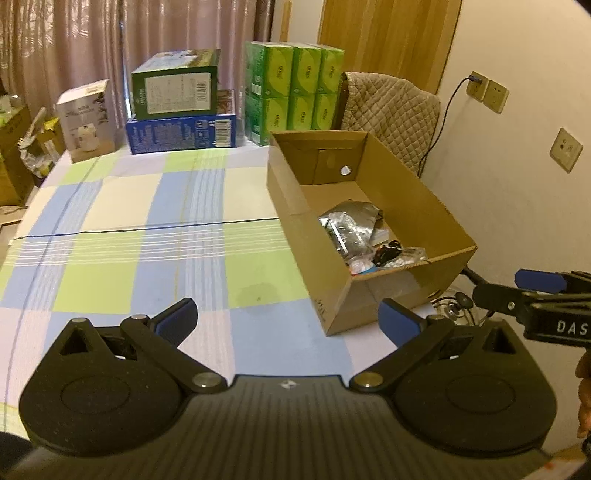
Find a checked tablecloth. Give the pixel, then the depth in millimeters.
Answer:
[148, 240], 436 millimeters

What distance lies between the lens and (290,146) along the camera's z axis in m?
0.51

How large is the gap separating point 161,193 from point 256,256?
25.6 cm

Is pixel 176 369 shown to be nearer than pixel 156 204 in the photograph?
Yes

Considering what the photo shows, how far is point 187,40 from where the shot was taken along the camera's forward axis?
3.970 ft

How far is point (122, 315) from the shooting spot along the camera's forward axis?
331 millimetres

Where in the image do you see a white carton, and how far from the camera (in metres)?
(87, 122), 0.516 metres

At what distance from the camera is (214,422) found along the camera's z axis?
0.04 m

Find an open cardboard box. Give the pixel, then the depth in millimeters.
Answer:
[417,199], 434 millimeters

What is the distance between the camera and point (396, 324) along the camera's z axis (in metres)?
0.11

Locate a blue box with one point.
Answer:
(178,134)

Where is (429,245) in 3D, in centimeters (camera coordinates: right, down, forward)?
(23.5, 1.9, 41.8)

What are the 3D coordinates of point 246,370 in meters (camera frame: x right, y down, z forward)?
(-0.052, 0.170, 0.311)

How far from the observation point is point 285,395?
0.180ft

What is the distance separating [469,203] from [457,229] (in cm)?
59.6

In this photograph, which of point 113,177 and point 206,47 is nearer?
point 113,177

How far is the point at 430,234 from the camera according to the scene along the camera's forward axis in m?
0.41

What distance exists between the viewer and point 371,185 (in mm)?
566

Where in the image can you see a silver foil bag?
(347, 222)

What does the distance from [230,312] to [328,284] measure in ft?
0.47

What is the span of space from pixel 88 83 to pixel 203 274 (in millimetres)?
1631

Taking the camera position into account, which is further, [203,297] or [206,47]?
[206,47]
